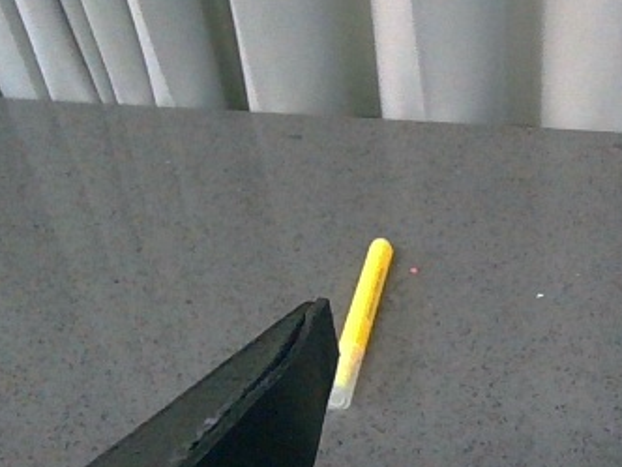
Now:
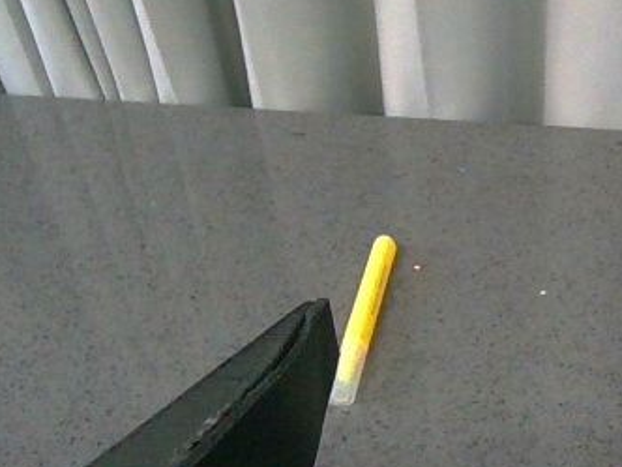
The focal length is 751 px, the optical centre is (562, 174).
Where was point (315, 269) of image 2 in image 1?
[312, 272]
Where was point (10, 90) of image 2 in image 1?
[6, 94]
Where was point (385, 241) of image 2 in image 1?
[381, 244]
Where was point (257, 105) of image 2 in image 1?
[254, 108]
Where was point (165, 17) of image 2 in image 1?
[162, 21]
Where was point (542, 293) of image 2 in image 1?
[539, 296]
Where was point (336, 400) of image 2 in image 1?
[332, 404]
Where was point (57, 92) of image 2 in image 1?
[53, 96]
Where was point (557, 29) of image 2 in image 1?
[554, 31]
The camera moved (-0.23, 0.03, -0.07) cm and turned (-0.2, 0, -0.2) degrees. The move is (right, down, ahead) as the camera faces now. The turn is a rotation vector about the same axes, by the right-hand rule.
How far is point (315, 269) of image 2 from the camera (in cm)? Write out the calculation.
Match in image 1: (312, 272)
Lens distortion: small
With the camera's turn undone = (312, 272) rotated by (0.2, 0, 0.2) degrees = (312, 268)
Shift in x = 312 - 315 = -3 px, too small to triangulate
Estimated depth ≈ 49.3 cm
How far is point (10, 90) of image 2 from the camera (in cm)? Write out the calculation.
Match in image 1: (6, 94)
Lens distortion: too large to triangulate
Estimated depth ≈ 68.9 cm
